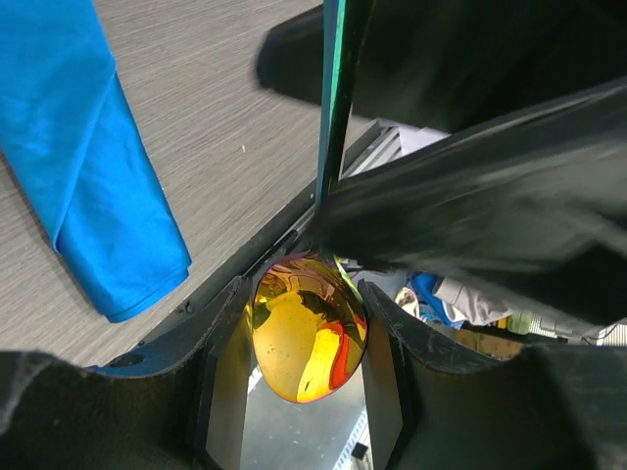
- the surface at (x=539, y=238) to the surface at (x=422, y=87) dist (mm): 58
- camera depth of the surface at (x=422, y=87) (mm): 114
- camera proximity the surface at (x=238, y=308) vs the surface at (x=434, y=157): surface at (x=434, y=157)
- the surface at (x=179, y=68) range from camera (mm): 348
- nearer to lens (the surface at (x=156, y=360) / the surface at (x=67, y=112)): surface at (x=156, y=360)
- camera range to the surface at (x=539, y=238) (mm): 80
